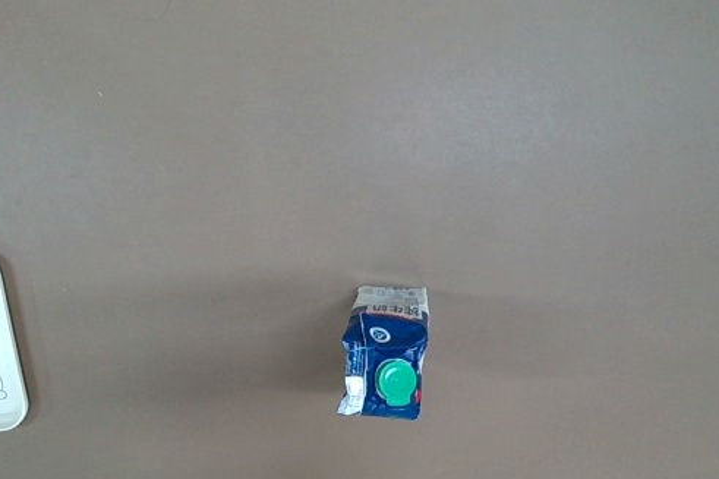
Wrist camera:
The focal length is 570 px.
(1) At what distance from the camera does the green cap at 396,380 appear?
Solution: 44.8 cm
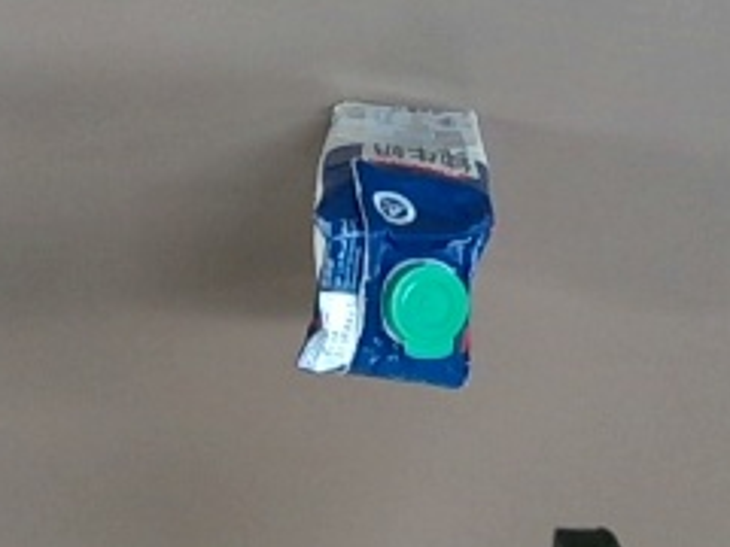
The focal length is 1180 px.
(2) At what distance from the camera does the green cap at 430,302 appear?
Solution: 44.3 cm
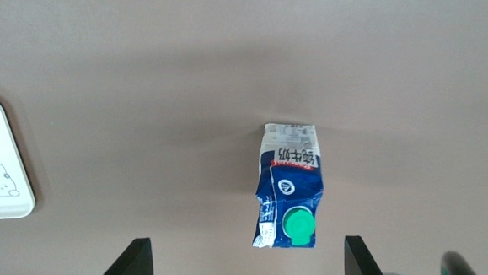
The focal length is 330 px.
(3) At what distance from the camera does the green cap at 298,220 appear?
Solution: 32.5 cm
